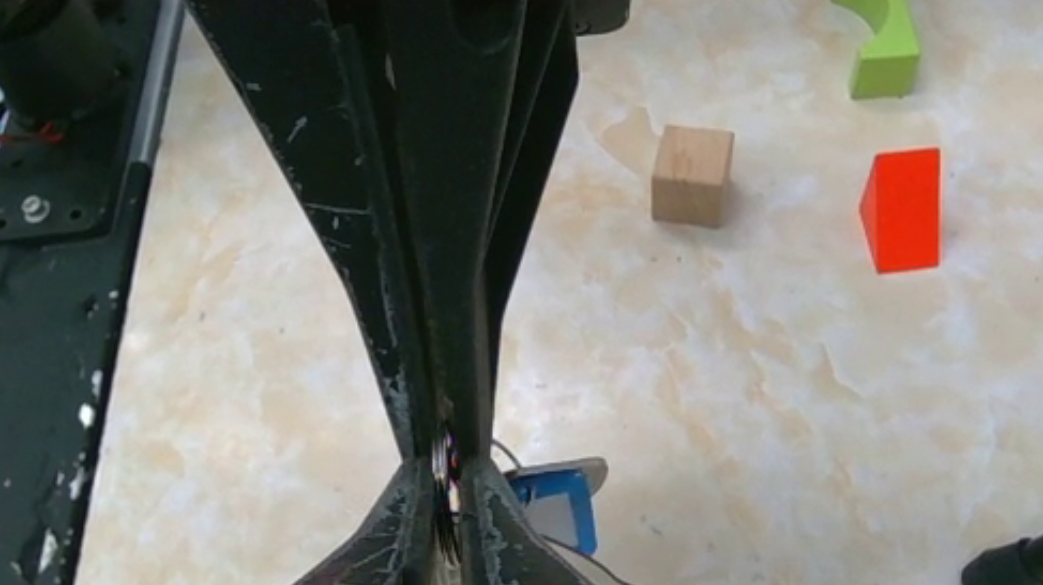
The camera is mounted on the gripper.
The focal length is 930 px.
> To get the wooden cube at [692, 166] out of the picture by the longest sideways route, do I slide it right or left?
Left.
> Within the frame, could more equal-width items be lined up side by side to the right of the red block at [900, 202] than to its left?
No.
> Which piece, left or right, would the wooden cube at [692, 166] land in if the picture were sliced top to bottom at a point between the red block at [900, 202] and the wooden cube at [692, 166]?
Left.
